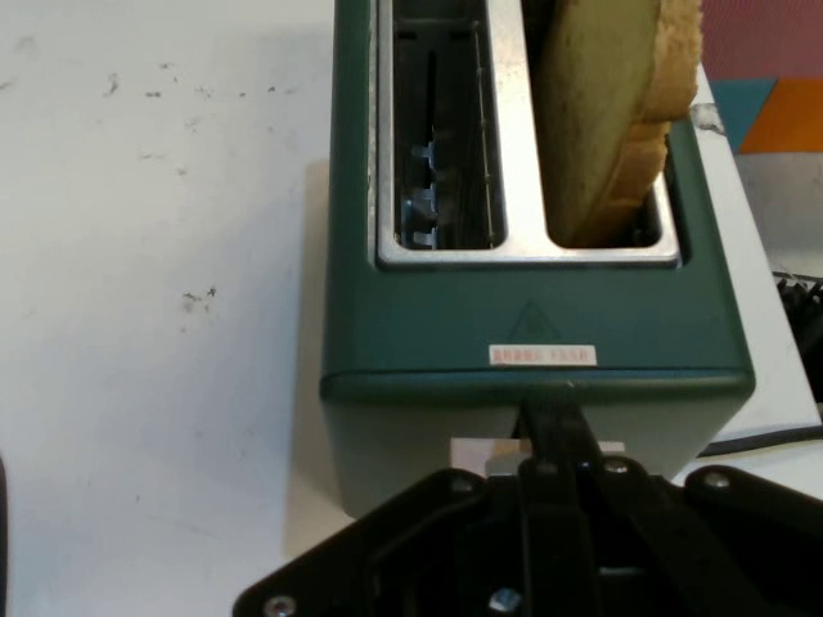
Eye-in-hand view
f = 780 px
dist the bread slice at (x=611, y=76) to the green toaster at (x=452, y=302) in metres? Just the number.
0.093

